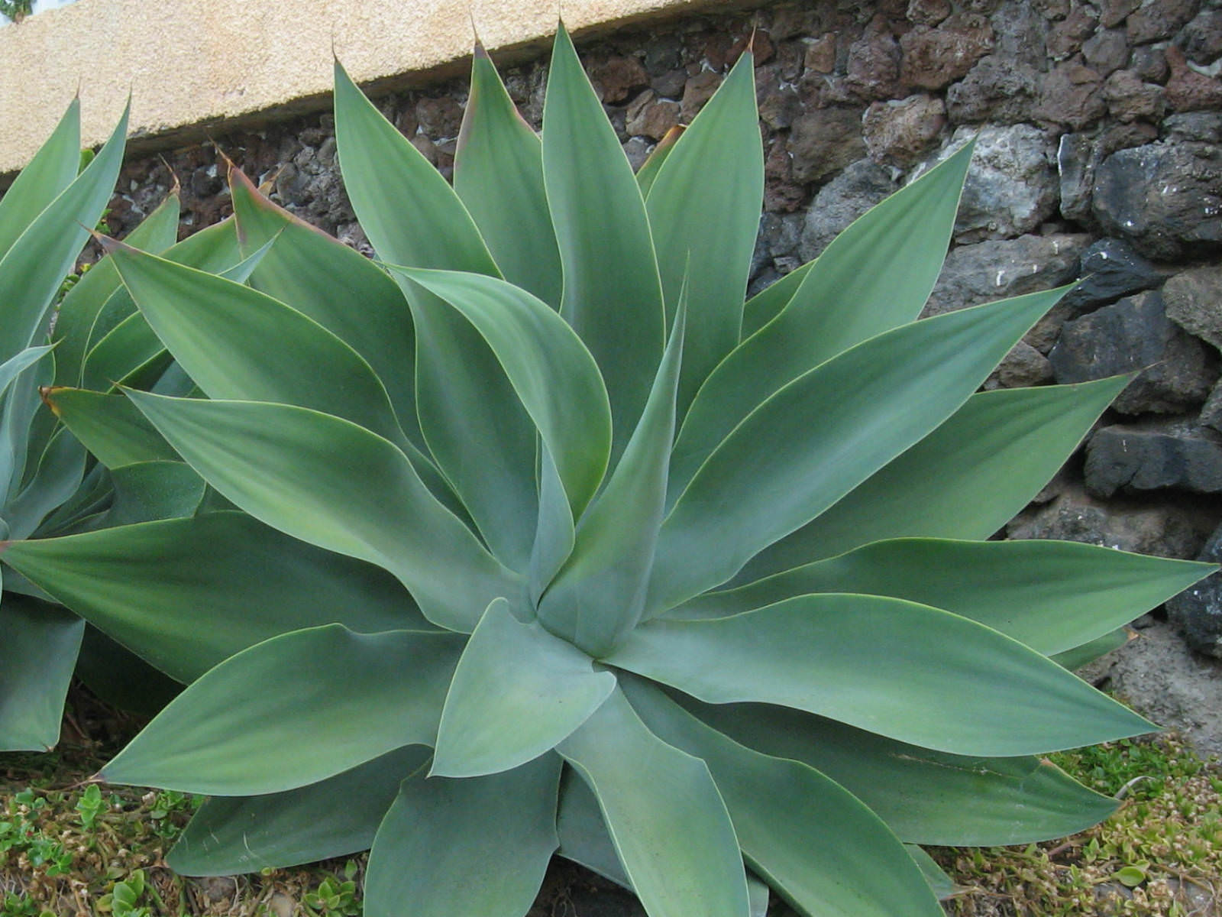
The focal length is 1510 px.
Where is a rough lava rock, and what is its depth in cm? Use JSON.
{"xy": [1005, 270], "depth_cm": 216.5}
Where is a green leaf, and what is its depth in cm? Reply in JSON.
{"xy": [896, 695], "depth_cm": 129.9}
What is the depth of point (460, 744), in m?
1.149
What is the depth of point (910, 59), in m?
2.240
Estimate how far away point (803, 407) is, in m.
1.416
